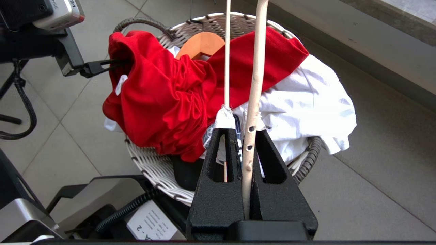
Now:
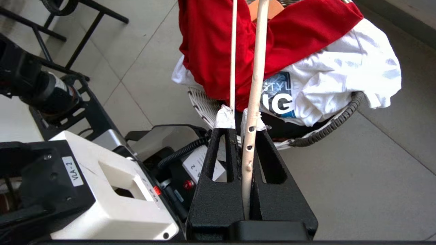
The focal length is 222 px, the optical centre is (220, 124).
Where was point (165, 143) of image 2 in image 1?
[106, 199]
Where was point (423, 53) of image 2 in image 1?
[367, 82]
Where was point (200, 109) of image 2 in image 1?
[140, 160]
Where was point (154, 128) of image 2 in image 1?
[93, 181]
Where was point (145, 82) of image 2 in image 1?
[89, 122]
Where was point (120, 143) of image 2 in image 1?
[31, 216]
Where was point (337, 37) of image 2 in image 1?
[284, 75]
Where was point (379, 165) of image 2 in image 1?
[344, 199]
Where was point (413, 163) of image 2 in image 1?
[376, 193]
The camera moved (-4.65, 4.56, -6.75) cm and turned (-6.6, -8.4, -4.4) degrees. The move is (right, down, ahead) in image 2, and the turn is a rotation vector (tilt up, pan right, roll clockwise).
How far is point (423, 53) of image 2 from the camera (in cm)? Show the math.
Same point in image 1: (367, 82)
Lens distortion: small
Without the rotation = (367, 82) rotated by (6.6, 8.4, 4.4) degrees = (429, 62)
Parallax in y = 62 - 53 = 9 px, too small to triangulate
Depth ≈ 59.1 cm
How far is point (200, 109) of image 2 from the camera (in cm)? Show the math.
Same point in image 1: (140, 160)
Lens distortion: small
Without the rotation = (140, 160) rotated by (6.6, 8.4, 4.4) degrees = (174, 128)
Parallax in x = 174 - 200 = -26 px
Pixels from centre = 174 - 220 = -46 px
Depth = (focal length * move right - pixels from centre * move ahead) / parallax = (222 * (-4.65) - (-46) * (-6.75)) / (-26) = (-1032.3 - 310.5) / (-26) = -1342.8 / (-26) = 51.6 cm
